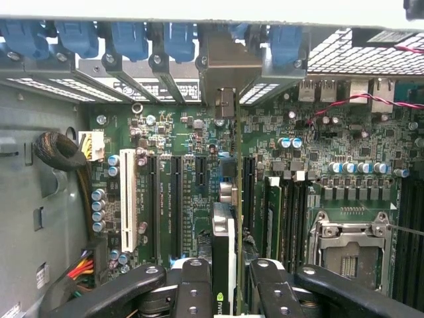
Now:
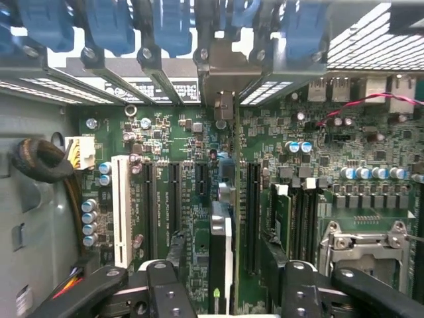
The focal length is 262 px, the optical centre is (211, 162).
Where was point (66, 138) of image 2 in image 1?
[79, 132]
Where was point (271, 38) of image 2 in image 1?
[261, 47]
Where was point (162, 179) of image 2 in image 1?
[165, 171]
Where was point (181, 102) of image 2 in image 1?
[184, 101]
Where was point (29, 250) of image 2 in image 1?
[47, 231]
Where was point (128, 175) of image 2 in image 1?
[134, 167]
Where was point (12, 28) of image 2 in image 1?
[48, 38]
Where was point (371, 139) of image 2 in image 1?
[357, 136]
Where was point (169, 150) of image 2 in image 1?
[172, 145]
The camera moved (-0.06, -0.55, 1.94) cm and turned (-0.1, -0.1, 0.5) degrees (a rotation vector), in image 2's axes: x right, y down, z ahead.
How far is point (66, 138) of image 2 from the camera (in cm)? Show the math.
Match in image 1: (79, 132)
Lens distortion: small
With the camera's turn undone = (79, 132) rotated by (0.1, 0.1, -0.5) degrees = (79, 133)
Disparity in x = 79 − 66 = 13 px
Pixels from centre = 79 − 211 = -132 px
Depth = (focal length × move right − pixels from centre × move ahead) ÷ disparity = (262 × (-0.06) − (-132) × 1.94) ÷ 13 = (-15.72 − (-256.08)) ÷ 13 = 240.36 ÷ 13 = 18.5 cm
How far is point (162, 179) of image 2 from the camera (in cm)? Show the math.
Match in image 1: (165, 171)
Lens distortion: small
With the camera's turn undone = (165, 171) rotated by (0.1, 0.1, -0.5) degrees = (166, 171)
Disparity in y = 171 − 179 = -8 px, too small to triangulate
Depth by eye ≈ 20.6 cm
